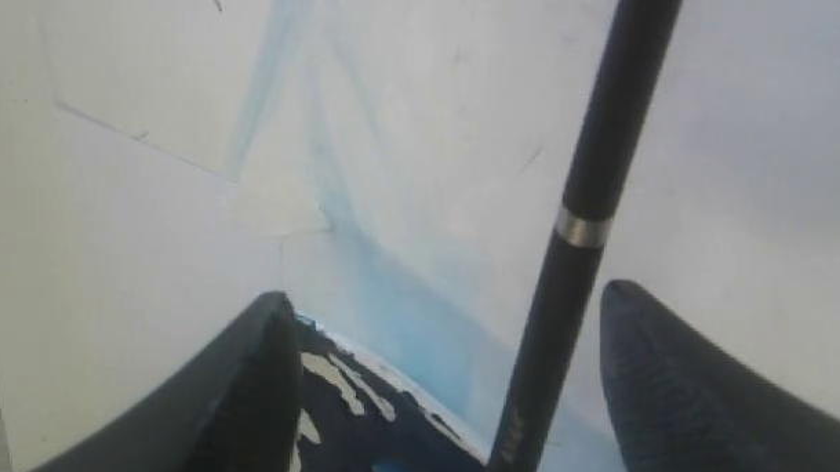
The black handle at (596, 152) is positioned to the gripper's right.
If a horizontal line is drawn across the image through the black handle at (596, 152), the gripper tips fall below it.
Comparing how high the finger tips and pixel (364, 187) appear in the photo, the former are lower.
